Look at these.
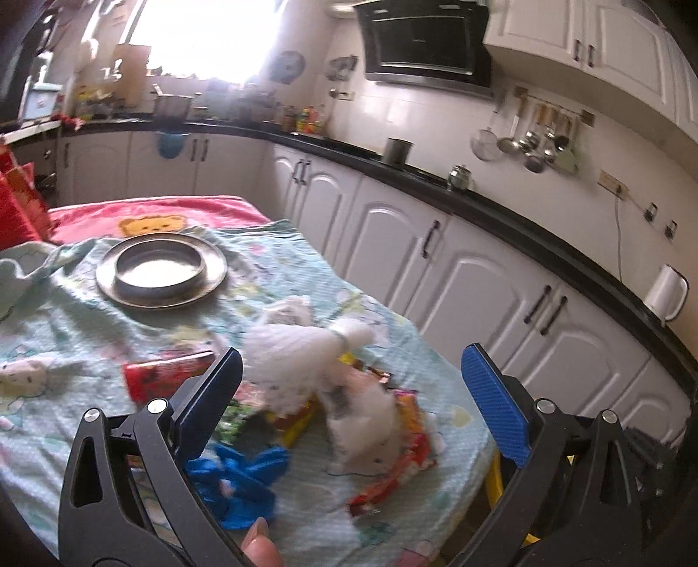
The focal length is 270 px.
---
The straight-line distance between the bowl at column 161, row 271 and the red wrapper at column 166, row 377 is 0.203m.
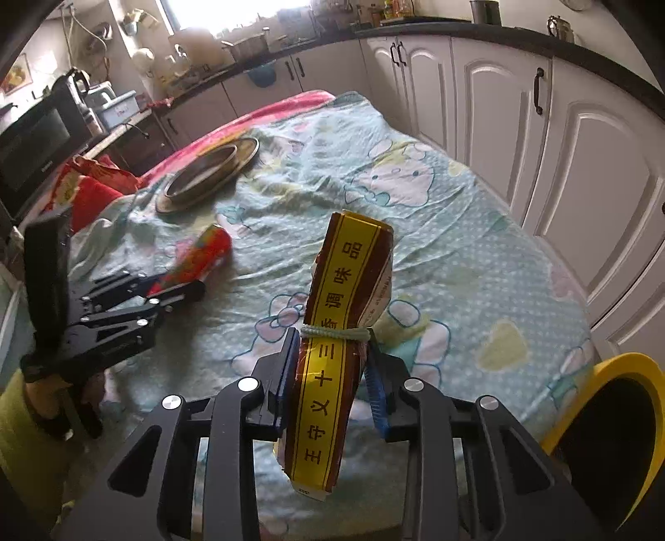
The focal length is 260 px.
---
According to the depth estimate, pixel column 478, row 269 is 0.157m from the camera.
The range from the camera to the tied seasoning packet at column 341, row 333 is 0.104m.
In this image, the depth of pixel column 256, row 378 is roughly 0.086m.
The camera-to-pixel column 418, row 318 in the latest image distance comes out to 0.149m.
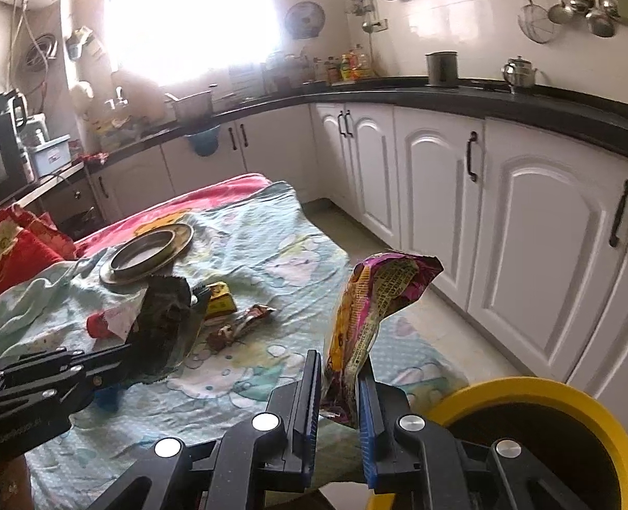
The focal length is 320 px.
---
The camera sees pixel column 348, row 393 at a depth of 0.102m.
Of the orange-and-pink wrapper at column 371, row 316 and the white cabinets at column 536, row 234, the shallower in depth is the orange-and-pink wrapper.
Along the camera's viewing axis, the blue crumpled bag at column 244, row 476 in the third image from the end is 0.130m out.
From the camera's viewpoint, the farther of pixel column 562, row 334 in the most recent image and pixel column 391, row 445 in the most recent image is pixel column 562, row 334 in the most recent image.
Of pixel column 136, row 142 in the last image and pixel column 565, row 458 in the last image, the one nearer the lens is pixel column 565, row 458 in the last image.
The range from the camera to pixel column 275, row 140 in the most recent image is 1.665m.
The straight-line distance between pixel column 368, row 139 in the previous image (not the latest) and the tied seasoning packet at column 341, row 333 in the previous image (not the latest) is 0.274m.
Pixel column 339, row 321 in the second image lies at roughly 0.106m from the camera.
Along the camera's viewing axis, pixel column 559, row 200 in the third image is 0.477m out.
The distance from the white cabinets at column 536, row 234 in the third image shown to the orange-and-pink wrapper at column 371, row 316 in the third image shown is 0.647m.
